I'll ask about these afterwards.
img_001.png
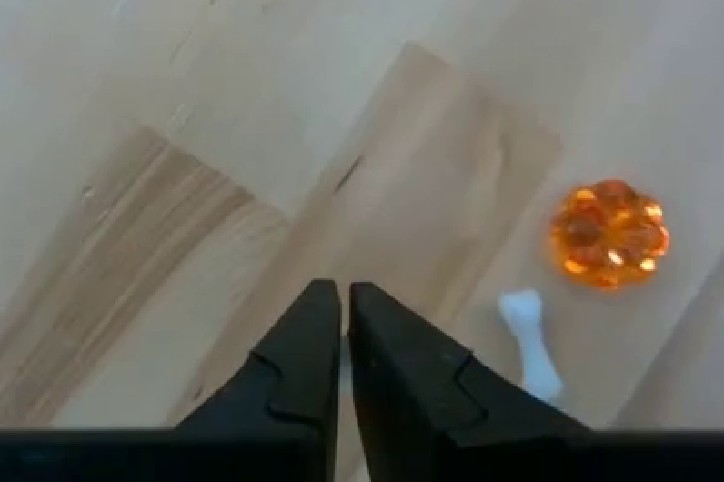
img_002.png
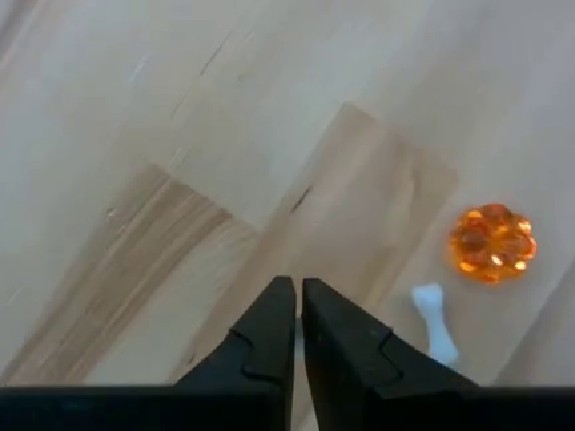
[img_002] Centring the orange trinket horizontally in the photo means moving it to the left.
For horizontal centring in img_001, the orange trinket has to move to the left.
